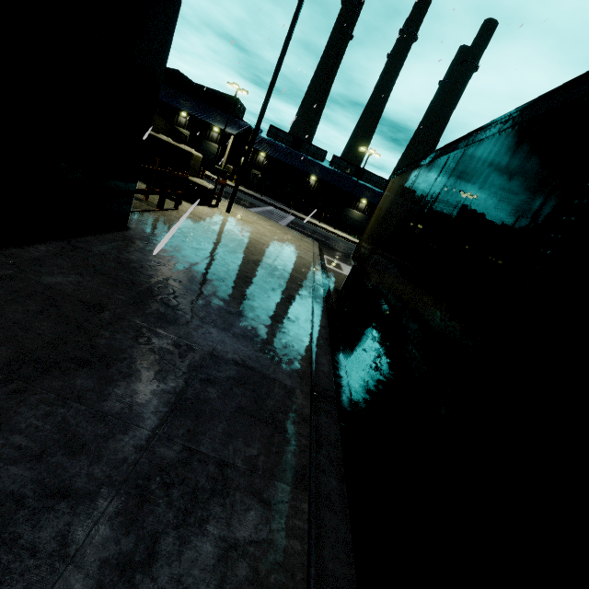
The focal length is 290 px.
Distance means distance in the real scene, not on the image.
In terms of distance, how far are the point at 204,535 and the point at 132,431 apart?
88 cm

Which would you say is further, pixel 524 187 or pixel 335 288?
pixel 335 288

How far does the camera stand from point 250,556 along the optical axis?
1756mm

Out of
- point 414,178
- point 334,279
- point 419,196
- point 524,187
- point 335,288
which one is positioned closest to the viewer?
point 524,187

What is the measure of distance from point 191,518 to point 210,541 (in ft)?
0.56

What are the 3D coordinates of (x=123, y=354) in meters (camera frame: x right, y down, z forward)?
(-1.62, 0.57, 2.80)

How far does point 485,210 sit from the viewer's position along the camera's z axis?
296 centimetres

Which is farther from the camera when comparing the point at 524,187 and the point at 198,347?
the point at 198,347

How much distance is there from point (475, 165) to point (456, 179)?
1.27 ft

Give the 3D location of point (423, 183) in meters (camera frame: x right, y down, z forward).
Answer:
(2.38, -2.04, 5.42)

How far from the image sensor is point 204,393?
2787mm

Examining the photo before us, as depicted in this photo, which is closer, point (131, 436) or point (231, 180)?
point (131, 436)

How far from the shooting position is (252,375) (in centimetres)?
335

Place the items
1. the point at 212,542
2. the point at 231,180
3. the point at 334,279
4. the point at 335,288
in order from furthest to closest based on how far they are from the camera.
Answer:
the point at 231,180 → the point at 334,279 → the point at 335,288 → the point at 212,542

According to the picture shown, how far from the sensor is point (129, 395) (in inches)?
95.3

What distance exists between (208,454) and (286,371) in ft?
5.21

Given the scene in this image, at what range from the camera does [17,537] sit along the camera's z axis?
1425 mm

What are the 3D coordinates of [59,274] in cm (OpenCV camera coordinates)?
(-283, -24, 355)

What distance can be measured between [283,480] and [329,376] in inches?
70.3

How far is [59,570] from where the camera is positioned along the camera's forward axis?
1.39 meters

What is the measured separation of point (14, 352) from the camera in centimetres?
234

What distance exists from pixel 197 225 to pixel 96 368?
683cm

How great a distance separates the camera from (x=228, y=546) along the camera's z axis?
5.76 ft
